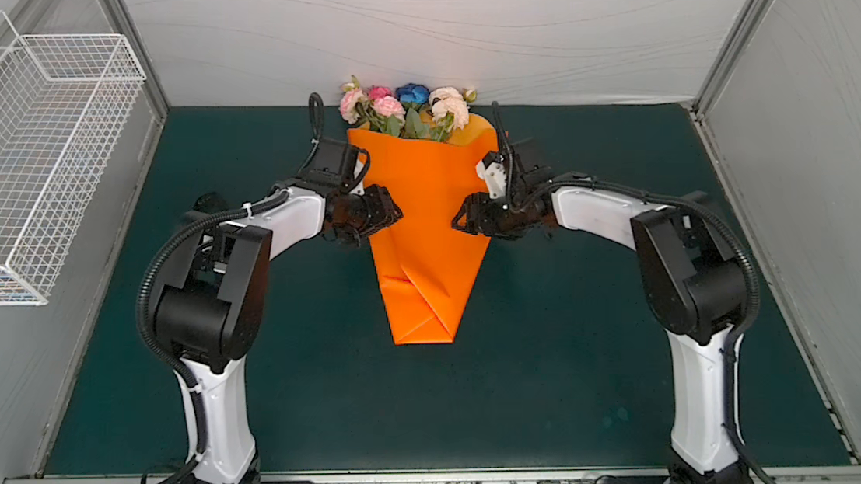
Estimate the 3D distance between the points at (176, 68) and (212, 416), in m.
0.81
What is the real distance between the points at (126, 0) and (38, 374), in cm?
65.1
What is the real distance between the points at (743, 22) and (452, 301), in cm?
77.6
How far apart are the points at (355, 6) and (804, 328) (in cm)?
98.2
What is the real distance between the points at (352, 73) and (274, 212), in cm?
62.8
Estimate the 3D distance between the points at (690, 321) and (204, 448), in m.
0.52
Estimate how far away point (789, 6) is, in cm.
101.6
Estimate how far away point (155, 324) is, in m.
0.53
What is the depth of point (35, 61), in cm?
79.9
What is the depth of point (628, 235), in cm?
59.4
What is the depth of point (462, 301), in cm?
94.1
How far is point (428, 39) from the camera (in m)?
1.14
